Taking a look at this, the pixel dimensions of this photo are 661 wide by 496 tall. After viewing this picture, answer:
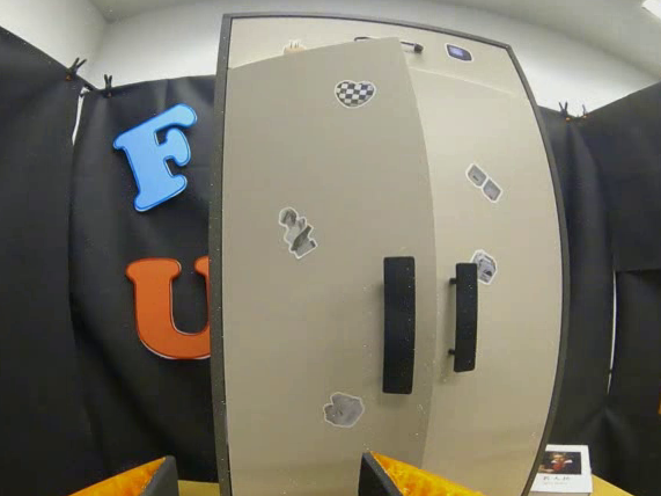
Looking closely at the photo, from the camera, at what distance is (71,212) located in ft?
3.06

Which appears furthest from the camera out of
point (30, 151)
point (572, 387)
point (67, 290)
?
point (572, 387)

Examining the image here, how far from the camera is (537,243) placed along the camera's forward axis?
1.591ft

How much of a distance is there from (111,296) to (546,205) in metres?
1.11

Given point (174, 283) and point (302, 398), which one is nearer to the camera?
point (302, 398)

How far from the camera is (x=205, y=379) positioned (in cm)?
97.9

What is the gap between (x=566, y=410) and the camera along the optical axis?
0.98m

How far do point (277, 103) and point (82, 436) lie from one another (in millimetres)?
1136

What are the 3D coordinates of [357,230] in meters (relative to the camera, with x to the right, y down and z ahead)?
(0.030, -0.023, 0.416)

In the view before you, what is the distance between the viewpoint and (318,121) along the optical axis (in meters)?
0.44

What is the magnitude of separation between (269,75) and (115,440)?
1219mm

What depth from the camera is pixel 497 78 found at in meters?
0.55

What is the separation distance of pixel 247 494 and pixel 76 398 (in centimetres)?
76.6

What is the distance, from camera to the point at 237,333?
437 mm

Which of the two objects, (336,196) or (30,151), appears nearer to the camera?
(336,196)

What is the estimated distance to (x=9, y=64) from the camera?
0.58 metres

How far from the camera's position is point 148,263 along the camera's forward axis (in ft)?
3.28

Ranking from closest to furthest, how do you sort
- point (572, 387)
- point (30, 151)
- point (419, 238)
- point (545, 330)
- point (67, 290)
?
point (419, 238) → point (545, 330) → point (30, 151) → point (67, 290) → point (572, 387)

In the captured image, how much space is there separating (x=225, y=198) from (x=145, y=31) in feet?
5.68

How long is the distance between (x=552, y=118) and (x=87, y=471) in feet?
7.06

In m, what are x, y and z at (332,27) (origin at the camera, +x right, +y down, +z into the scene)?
(0.024, -0.423, 0.520)

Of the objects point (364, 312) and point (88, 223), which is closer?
point (364, 312)

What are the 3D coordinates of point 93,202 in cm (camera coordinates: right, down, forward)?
(-71.6, -18.7, 96.7)
